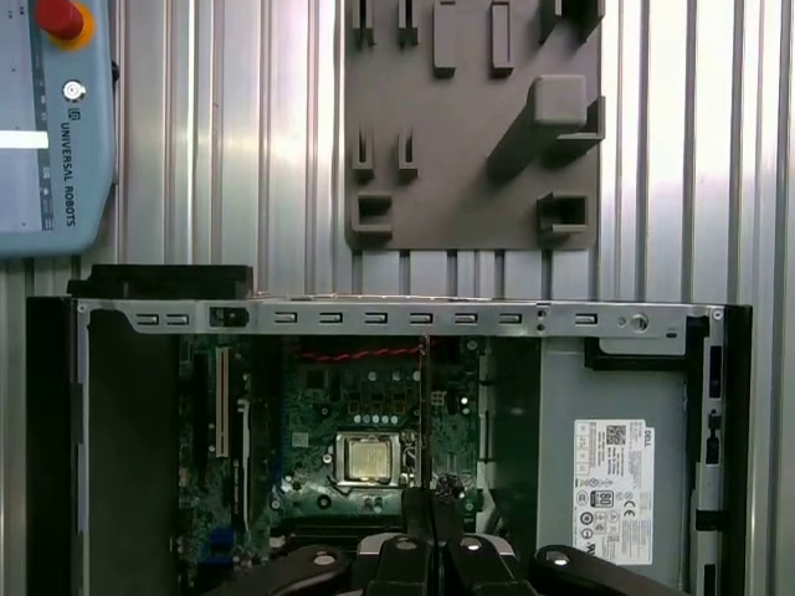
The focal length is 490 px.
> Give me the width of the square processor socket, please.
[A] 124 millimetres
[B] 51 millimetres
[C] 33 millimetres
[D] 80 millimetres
[B] 51 millimetres
